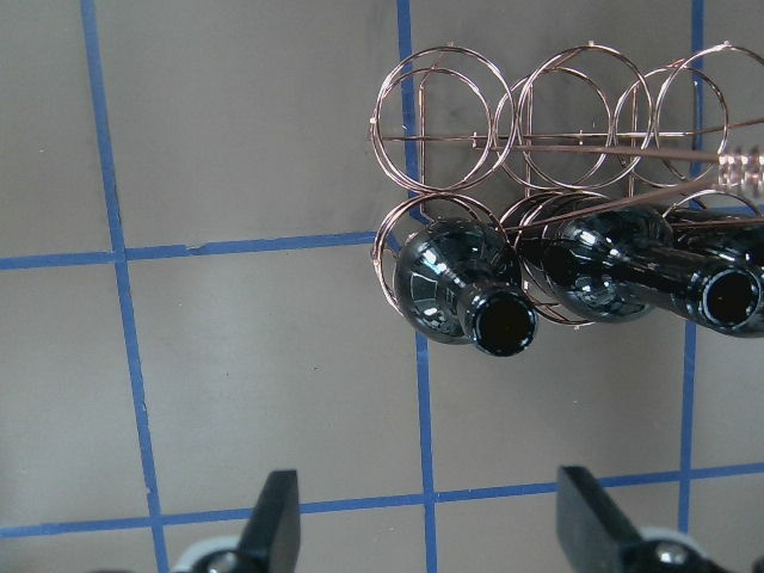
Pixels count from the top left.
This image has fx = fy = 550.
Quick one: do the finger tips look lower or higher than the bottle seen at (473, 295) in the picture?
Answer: lower
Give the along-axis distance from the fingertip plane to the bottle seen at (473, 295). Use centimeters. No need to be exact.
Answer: 7 cm
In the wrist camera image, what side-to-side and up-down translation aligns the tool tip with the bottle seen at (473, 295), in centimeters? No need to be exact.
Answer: 2 cm to the right, 5 cm up
